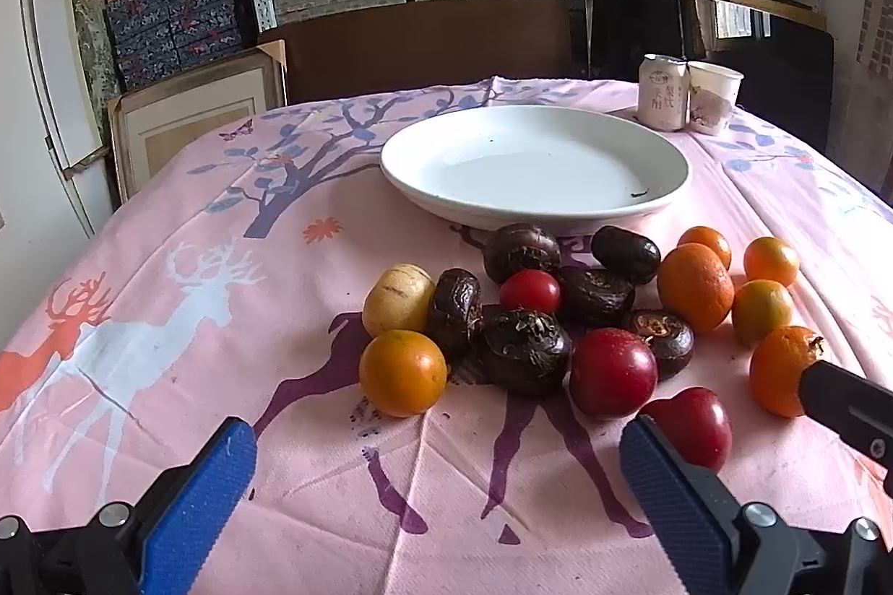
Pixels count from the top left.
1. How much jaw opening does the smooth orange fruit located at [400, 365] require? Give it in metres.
0.037
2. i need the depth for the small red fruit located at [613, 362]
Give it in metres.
0.164
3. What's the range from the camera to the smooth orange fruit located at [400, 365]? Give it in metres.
0.180
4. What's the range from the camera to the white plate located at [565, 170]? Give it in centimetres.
36.8
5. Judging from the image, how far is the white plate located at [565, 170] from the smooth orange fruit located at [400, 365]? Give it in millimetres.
267
